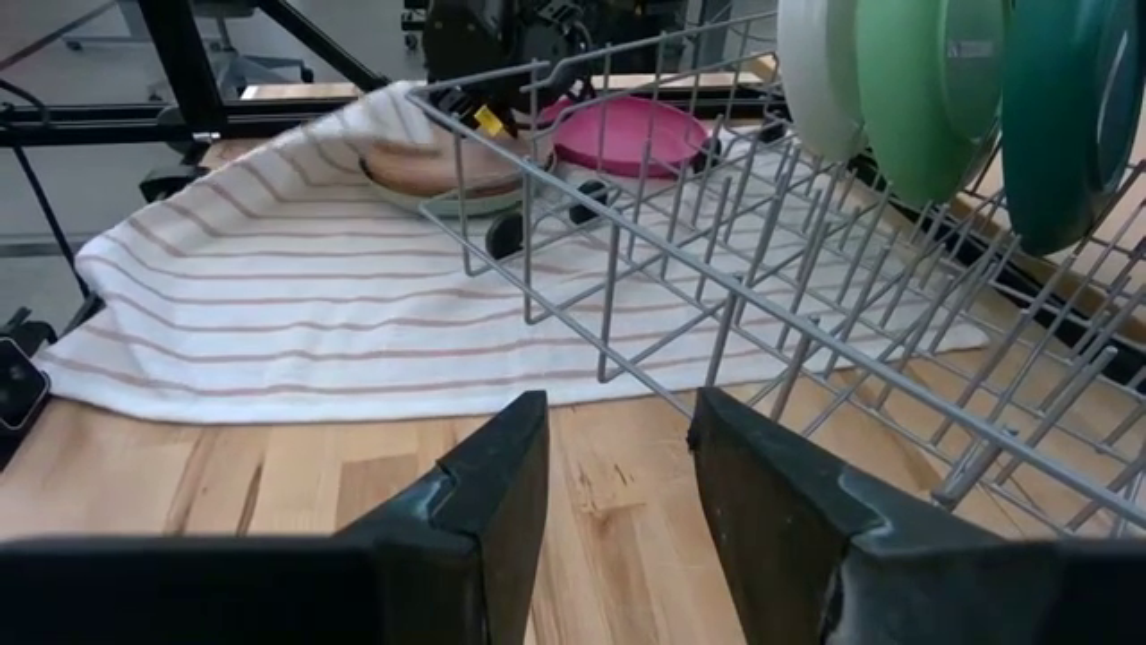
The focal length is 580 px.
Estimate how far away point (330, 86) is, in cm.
78.3
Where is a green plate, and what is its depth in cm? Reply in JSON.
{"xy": [924, 153], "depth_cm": 45.4}
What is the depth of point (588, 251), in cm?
51.4
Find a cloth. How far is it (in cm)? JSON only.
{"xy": [299, 312], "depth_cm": 44.2}
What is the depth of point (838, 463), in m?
0.074
